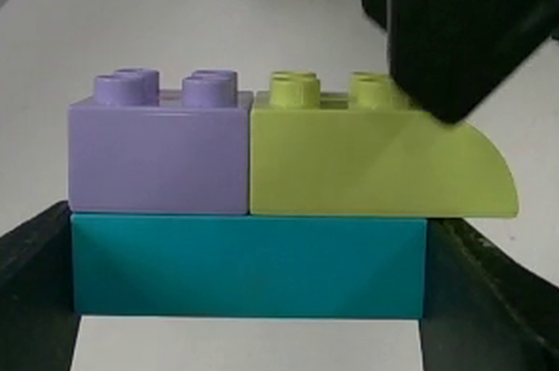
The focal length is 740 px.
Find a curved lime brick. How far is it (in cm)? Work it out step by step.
Pixel: (357, 154)
Edge pixels: (251, 145), (493, 145)
Size in the image = 493 - 251 = 242 px
Actual size ≈ 4.1 cm
Depth = focal length * actual size / size in the image = 740 * 4.1 / 242 = 12.5 cm
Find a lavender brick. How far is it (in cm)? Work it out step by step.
Pixel: (150, 150)
Edge pixels: (69, 141), (247, 141)
Size in the image = 247 - 69 = 178 px
Actual size ≈ 3.1 cm
Depth = focal length * actual size / size in the image = 740 * 3.1 / 178 = 12.9 cm
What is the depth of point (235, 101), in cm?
13.1
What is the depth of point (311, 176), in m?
0.128
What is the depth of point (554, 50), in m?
0.403
